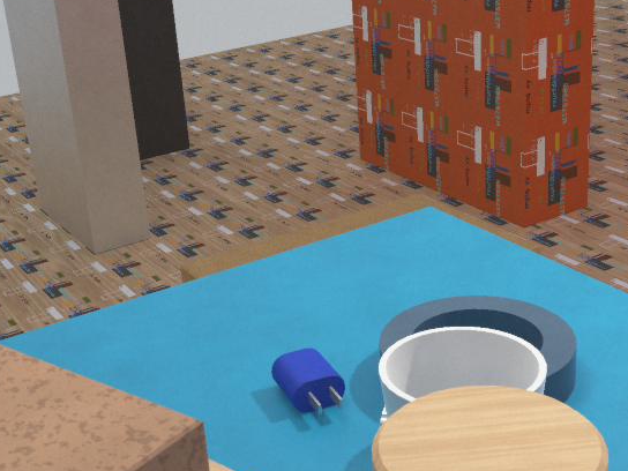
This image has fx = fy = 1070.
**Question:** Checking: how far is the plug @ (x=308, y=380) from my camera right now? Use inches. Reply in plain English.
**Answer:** About 23.6 inches.

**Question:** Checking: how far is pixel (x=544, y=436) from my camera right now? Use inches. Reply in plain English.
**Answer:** About 12.3 inches.

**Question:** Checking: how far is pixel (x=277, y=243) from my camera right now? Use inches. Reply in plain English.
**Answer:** About 84.5 inches.

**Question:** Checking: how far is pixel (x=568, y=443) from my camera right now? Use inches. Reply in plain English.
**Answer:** About 12.1 inches.

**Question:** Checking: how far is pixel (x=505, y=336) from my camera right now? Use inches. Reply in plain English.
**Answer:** About 18.7 inches.

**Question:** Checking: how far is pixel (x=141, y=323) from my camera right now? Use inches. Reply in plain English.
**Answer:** About 28.5 inches.

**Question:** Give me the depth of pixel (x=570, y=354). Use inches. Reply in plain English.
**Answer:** Roughly 23.6 inches.

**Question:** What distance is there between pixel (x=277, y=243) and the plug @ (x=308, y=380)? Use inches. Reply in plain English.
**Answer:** ~61.0 inches

